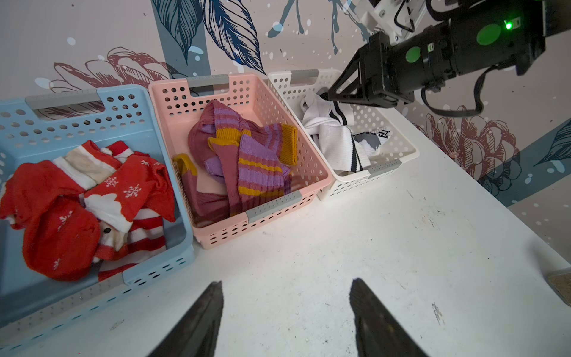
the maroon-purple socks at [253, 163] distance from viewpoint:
34 cm.
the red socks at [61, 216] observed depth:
26 cm.
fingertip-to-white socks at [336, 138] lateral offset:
Right by 9 cm.
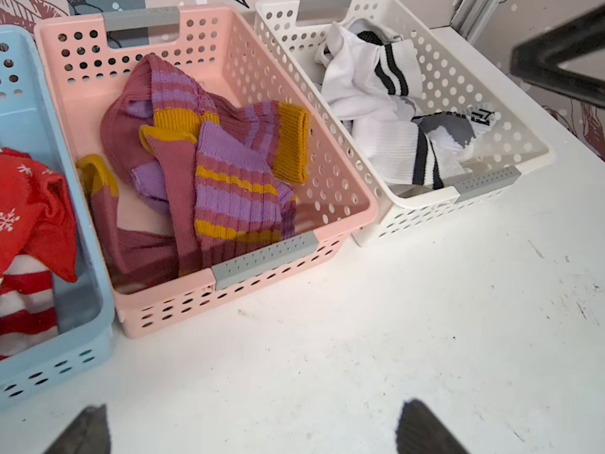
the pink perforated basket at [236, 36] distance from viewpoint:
46 cm.
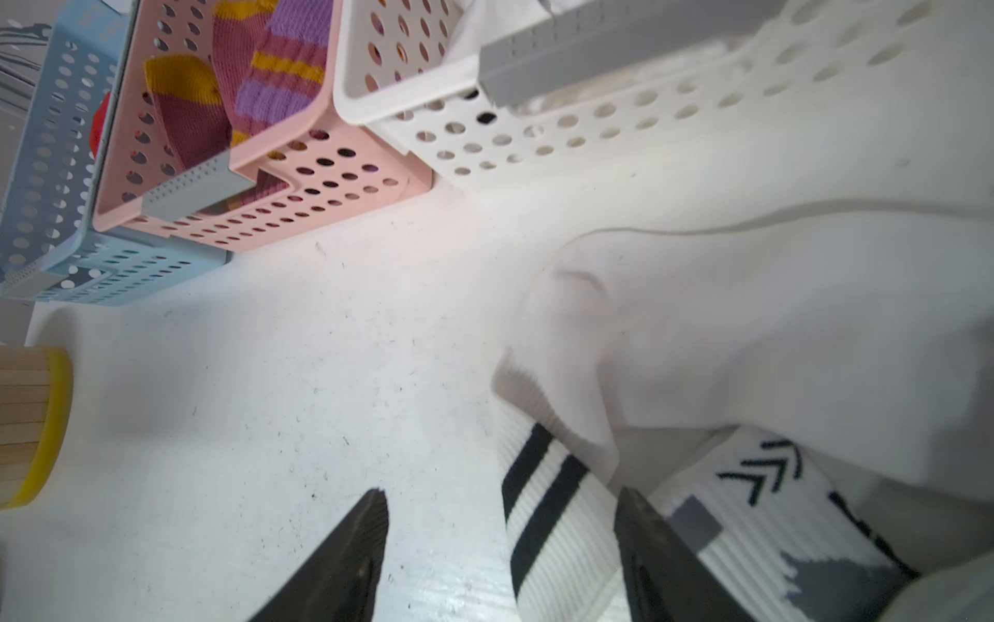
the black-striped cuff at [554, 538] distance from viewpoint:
13 cm.
